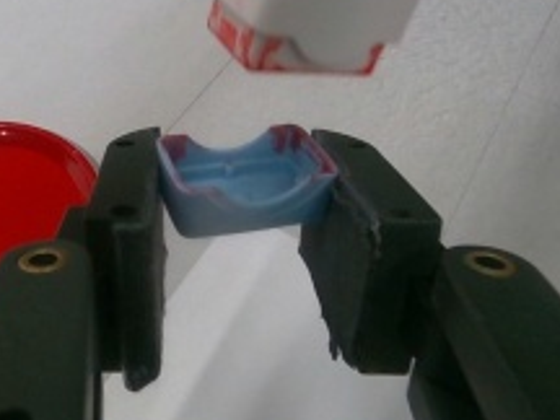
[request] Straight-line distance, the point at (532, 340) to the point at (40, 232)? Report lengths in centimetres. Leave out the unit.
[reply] 12.2
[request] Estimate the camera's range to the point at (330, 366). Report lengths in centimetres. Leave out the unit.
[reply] 14.7
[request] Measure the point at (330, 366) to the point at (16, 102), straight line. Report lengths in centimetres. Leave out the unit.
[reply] 13.8
